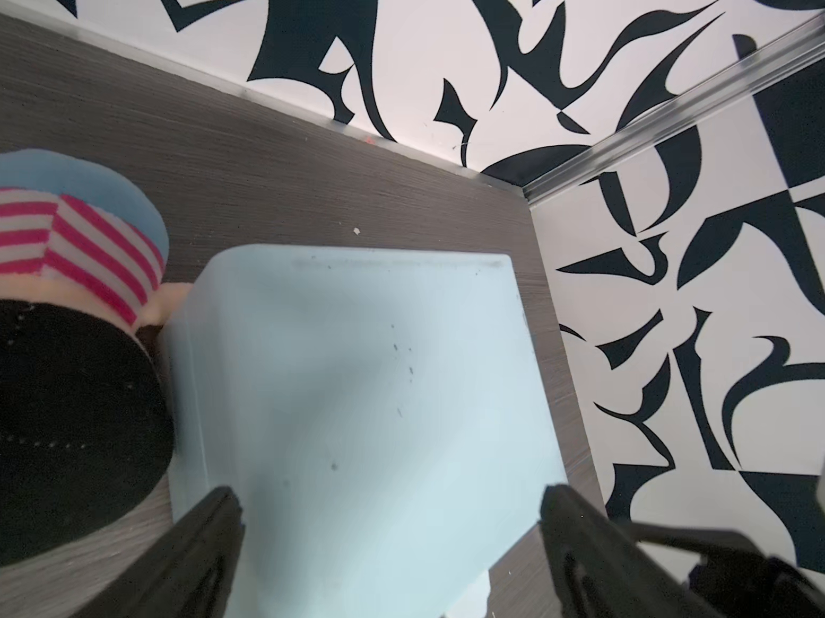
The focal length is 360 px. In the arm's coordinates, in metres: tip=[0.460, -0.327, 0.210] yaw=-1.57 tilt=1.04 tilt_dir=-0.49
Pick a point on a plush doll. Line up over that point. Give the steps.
Plush doll: at (20, 429)
Spot straight below the gripper: (346, 502)
Error right in the image ≈ -0.084 m
Error up in the image ≈ 0.020 m
Image right, in the arm's axes = (cos(yaw), sin(yaw)) = (cos(-1.57), sin(-1.57)) = (0.001, -1.000)
Image up, in the arm's axes = (-sin(yaw), cos(yaw)) = (1.000, 0.001)
Move = error right × image right + error up × image up = -0.084 × (0.001, -1.000) + 0.020 × (1.000, 0.001) = (0.020, 0.084) m
New position = tip + move = (0.460, -0.327) + (0.020, 0.084) = (0.480, -0.243) m
Length of the move = √(0.020² + 0.084²) = 0.086 m
Already lined up (within 0.02 m)? 0.086 ≥ 0.02, so no
